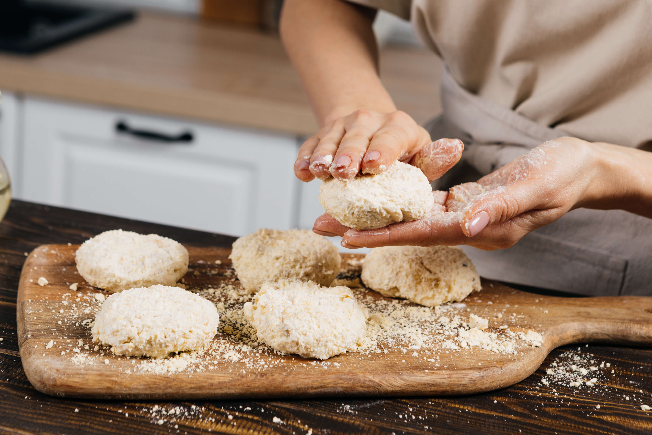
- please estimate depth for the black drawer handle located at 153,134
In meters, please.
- Around 1.536 m.
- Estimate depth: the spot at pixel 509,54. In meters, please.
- It's 1.101 m away.
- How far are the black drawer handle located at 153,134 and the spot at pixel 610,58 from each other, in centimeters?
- It's about 81.5 cm.
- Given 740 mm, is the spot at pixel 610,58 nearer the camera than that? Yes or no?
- No
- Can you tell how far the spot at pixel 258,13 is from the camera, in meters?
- Somewhere near 2.121 m.
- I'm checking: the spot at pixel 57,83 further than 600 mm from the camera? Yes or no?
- Yes
